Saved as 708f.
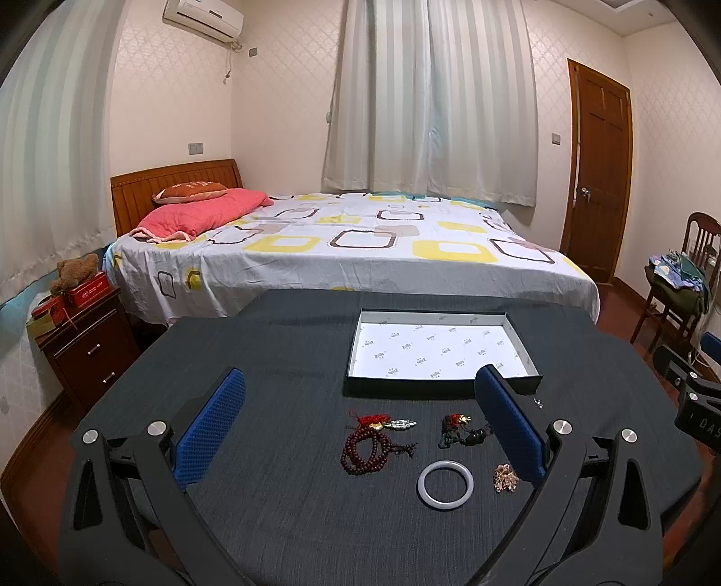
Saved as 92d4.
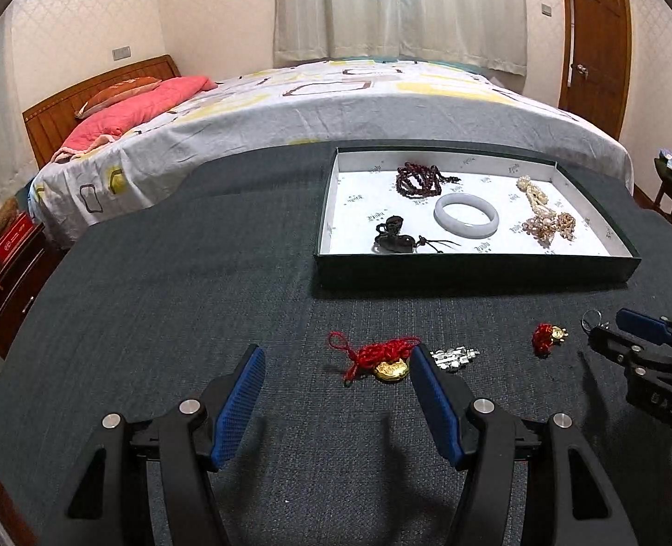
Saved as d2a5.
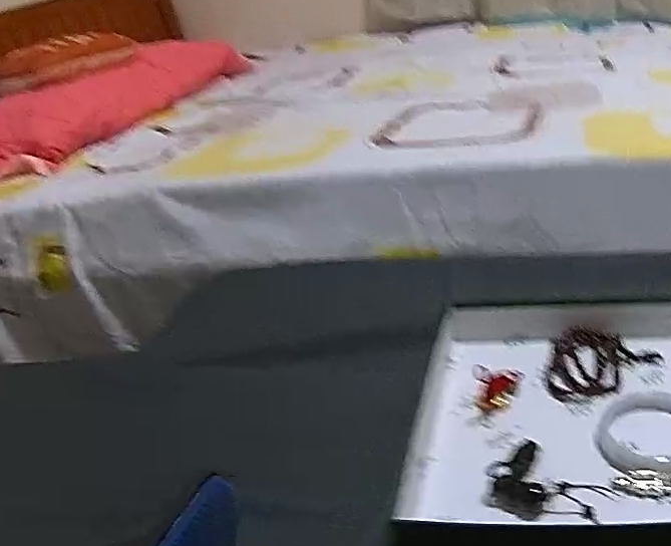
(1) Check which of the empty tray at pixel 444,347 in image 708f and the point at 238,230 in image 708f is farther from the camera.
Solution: point at 238,230 in image 708f
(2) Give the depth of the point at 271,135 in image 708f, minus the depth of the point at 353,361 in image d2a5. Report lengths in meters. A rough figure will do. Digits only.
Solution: 1.5
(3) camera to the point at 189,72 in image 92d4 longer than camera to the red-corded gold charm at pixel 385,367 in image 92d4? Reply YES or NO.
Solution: YES
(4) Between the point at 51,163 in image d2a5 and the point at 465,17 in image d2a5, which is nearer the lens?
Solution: point at 51,163 in image d2a5
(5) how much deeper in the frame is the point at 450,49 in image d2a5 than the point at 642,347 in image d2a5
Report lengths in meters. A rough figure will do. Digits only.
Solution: 1.1
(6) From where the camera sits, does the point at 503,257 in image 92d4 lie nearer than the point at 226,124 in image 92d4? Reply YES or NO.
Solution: YES
